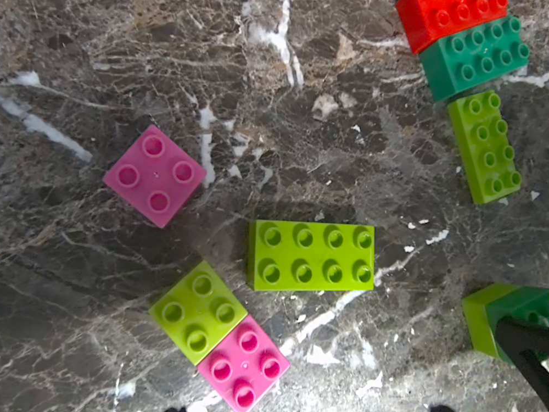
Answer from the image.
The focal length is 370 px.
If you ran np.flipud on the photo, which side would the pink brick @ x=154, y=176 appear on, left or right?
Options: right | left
left
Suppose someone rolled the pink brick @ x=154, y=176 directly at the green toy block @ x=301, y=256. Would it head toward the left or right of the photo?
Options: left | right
right
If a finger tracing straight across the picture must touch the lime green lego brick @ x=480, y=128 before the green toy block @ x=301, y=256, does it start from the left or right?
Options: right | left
right
